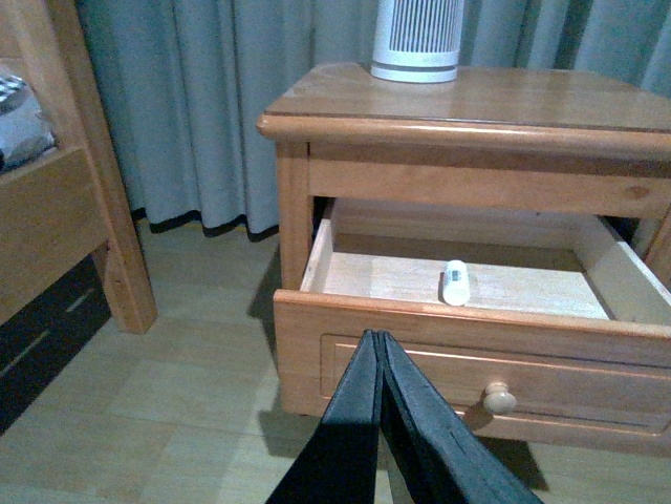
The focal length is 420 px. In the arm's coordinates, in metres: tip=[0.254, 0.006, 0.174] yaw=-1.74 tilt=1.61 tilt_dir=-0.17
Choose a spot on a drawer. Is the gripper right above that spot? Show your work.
Drawer: pixel (419, 348)
Going straight down, the gripper lands: below the image
Error right in the image: about 0.063 m
Error up in the image: about 0.184 m
Image right, in the arm's axes = (cos(yaw), sin(yaw)) = (cos(-1.74), sin(-1.74)) = (-0.168, -0.986)
Image up, in the arm's axes = (-sin(yaw), cos(yaw)) = (0.986, -0.168)
Move = error right * image right + error up * image up = 0.063 * (-0.168, -0.986) + 0.184 * (0.986, -0.168) = (0.171, -0.093) m
New position = tip + move = (0.254, 0.006) + (0.171, -0.093) = (0.425, -0.087) m
Length of the move = sqrt(0.171^2 + (-0.093)^2) = 0.195 m
Lined up (within 0.02 m)? 0.195 >= 0.02, so no
